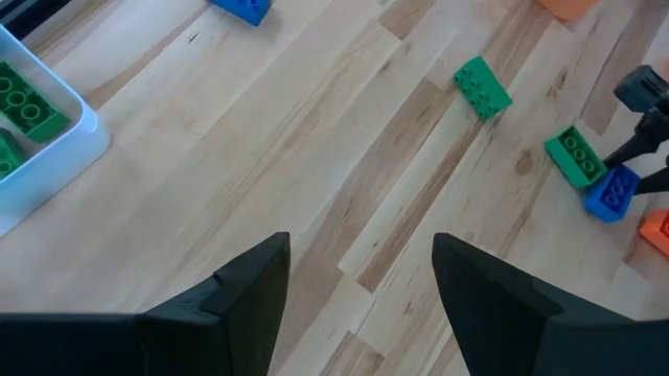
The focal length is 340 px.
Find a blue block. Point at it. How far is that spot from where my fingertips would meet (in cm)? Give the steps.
Where the fingertips would meet: pixel (368, 250), depth ~ 11.0 cm
Blue block: pixel (607, 198), depth ~ 36.7 cm
Ahead = object depth - fingertip depth = 36.7 - 11.0 = 25.7 cm
Right of the fingertips ~ 28.7 cm
Down from the fingertips ~ -1.0 cm
Straight-line distance = sqrt(ahead**2 + right**2 + down**2) = sqrt(25.7**2 + 28.7**2 + (-1.0)**2) = 38.5 cm
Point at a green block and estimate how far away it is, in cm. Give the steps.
Position in the image: (475, 78)
Edge pixels: (465, 65), (498, 112)
Apparent size = sqrt((498 - 465)**2 + (112 - 65)**2) = 57 px
True size ~ 6.2 cm
Depth = focal length * true size / apparent size = 340 * 6.2 / 57 = 37.0 cm
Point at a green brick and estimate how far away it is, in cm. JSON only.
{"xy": [26, 109], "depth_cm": 28.2}
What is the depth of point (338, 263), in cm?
32.4
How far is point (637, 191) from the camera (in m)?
0.373
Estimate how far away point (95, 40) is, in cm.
32.2
